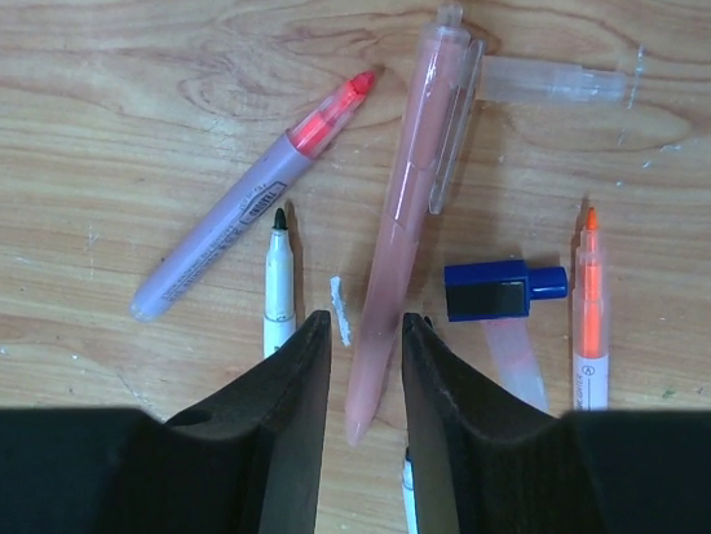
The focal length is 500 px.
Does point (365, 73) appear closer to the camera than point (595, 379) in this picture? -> Yes
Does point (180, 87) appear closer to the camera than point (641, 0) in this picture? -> No
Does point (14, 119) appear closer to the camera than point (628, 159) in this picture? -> No
